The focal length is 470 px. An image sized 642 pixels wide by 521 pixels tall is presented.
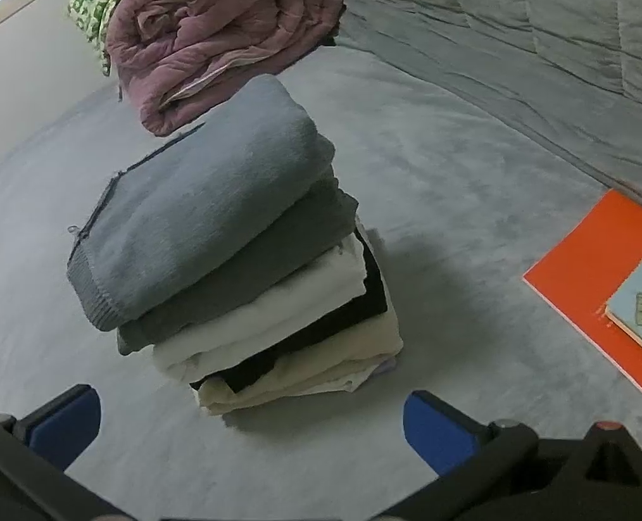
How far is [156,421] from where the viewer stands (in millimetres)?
440

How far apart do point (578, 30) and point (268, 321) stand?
461 mm

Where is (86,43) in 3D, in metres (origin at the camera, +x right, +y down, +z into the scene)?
(-1.160, -1.138, 2.014)

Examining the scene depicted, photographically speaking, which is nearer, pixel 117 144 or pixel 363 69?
pixel 363 69

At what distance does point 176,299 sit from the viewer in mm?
298

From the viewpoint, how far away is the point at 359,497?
13.26 inches

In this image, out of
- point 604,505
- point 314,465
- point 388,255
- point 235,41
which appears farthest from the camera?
point 235,41

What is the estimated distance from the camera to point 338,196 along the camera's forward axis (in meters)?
0.29

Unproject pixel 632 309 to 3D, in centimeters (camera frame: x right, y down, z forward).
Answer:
(27.1, 3.9, 34.0)

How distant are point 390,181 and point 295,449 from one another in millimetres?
340

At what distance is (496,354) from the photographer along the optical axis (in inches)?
15.03

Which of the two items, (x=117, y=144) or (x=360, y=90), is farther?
(x=117, y=144)

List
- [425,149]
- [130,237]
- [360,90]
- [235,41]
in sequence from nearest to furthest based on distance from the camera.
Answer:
[130,237], [425,149], [360,90], [235,41]

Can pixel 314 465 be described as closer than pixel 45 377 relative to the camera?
Yes

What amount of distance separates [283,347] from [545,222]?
0.980 ft

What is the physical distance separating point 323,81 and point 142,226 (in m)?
0.63

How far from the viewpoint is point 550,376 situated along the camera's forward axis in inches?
13.78

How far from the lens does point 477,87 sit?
604 millimetres

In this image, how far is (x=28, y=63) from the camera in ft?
6.35

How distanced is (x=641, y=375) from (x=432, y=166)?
0.35 m

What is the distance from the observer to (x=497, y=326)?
0.40 m

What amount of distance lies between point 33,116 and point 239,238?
2.47 m

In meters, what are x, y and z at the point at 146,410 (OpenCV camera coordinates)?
(-0.180, 0.158, 0.452)
